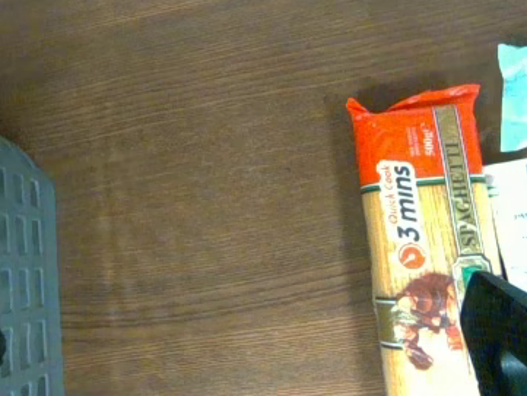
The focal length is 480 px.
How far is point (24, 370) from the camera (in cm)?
30.9
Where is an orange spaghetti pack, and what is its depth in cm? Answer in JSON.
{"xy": [424, 186], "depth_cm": 32.2}
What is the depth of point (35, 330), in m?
0.337
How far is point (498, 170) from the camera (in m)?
0.331
